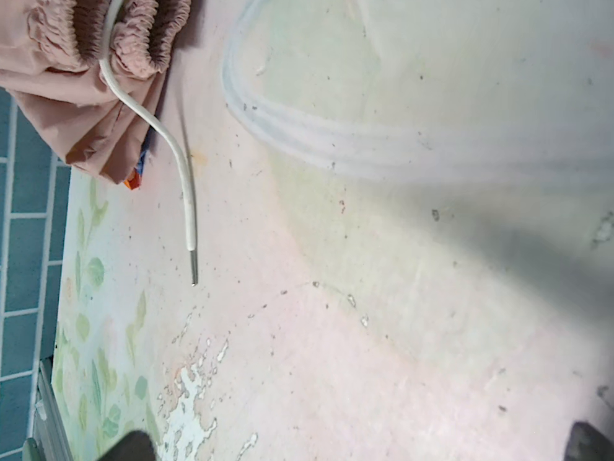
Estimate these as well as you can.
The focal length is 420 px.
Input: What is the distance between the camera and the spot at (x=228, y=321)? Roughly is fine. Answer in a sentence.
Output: From the lens, the spot at (x=228, y=321) is about 23 cm away.
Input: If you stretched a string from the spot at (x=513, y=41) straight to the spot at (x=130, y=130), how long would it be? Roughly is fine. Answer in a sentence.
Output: From the spot at (x=513, y=41) to the spot at (x=130, y=130) it is 24 cm.
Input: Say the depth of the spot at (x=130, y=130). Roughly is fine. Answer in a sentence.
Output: The spot at (x=130, y=130) has a depth from the camera of 28 cm.
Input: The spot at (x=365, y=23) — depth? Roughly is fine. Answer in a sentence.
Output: The camera depth at the spot at (x=365, y=23) is 15 cm.
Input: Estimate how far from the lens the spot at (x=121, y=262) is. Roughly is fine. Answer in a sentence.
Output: Relative to the camera, the spot at (x=121, y=262) sits at a depth of 36 cm.
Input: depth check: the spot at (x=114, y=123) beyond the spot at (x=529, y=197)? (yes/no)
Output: yes
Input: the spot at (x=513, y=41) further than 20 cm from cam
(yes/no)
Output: no
